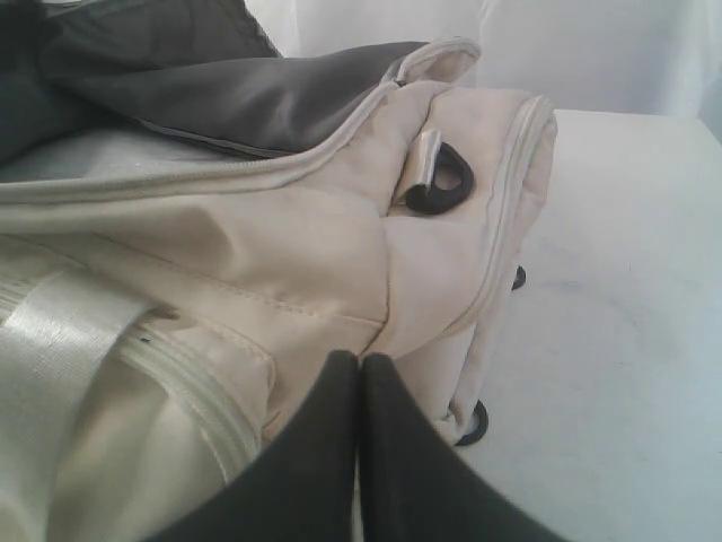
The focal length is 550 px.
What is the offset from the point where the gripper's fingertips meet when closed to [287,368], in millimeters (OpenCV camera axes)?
(-22, 5, 49)

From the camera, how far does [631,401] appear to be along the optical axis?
320 mm

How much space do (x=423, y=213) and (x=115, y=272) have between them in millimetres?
124

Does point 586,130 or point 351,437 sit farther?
point 586,130

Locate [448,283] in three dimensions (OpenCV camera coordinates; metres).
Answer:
(0.031, 0.013, 0.192)

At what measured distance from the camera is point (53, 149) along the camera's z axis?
1.316 feet

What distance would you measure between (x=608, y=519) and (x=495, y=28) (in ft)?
1.963

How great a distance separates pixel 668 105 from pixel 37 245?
75.2 centimetres

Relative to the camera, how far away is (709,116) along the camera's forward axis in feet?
2.224

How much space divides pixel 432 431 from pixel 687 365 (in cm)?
32.0

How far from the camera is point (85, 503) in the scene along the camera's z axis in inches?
6.75

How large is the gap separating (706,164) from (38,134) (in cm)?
59.1

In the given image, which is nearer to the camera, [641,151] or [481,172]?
[481,172]

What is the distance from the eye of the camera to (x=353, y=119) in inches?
9.88

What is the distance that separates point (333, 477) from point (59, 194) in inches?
6.05

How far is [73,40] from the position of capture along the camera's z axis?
0.414 meters

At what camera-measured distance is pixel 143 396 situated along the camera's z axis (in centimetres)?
16.5

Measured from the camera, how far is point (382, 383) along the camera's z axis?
10.0cm

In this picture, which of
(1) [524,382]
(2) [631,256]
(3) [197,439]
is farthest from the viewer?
(2) [631,256]

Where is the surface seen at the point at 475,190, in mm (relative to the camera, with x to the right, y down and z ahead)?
(52, -25, 252)

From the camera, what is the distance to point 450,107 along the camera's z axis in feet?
0.967

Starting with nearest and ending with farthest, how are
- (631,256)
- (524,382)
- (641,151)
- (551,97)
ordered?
(524,382), (631,256), (641,151), (551,97)

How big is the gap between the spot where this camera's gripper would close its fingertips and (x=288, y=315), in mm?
57

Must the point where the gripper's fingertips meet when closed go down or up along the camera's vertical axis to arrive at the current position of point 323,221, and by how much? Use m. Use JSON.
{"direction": "up", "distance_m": 0.040}

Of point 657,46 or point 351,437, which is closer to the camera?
point 351,437

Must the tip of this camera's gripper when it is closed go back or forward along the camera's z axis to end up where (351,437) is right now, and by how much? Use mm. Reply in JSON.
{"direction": "back", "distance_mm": 34}

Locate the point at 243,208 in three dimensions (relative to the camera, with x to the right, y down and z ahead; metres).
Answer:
(-0.038, -0.012, 0.179)
